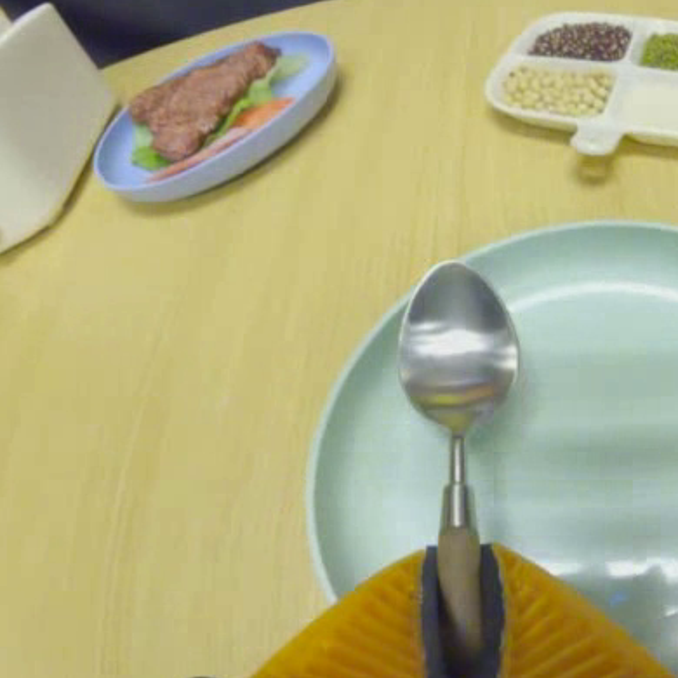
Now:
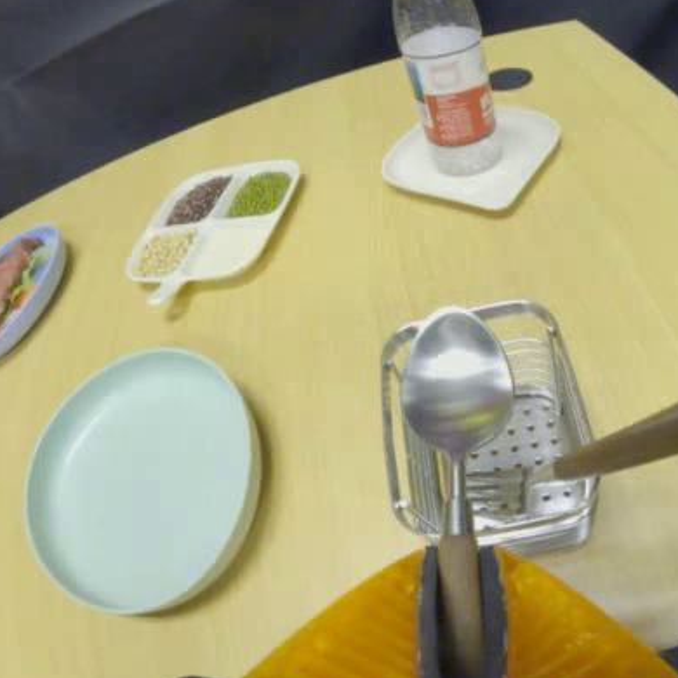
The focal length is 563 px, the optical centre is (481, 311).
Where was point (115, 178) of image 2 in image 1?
[393, 5]
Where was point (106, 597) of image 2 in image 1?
out of view
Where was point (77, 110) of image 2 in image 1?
out of view
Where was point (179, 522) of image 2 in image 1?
out of view
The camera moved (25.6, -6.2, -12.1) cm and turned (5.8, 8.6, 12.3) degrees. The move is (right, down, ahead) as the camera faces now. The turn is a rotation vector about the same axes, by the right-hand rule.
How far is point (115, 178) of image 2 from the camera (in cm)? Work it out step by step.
Match in image 1: (393, 5)
Lens distortion: too large to triangulate
Depth ~ 61.8 cm
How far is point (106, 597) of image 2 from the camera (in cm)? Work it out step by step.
Match in image 1: out of view, so can't triangulate
Depth ~ 23.9 cm
